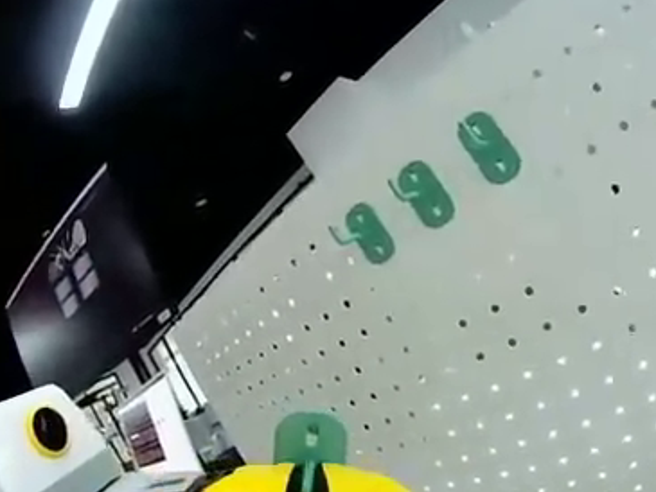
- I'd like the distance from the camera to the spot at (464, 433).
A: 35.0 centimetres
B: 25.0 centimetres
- B
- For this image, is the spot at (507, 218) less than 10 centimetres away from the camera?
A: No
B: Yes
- A
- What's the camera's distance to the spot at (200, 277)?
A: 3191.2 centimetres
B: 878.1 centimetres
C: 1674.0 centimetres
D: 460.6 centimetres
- D
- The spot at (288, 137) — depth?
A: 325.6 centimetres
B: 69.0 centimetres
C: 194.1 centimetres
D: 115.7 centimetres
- A
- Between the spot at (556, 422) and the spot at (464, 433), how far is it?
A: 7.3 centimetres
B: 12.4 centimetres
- A
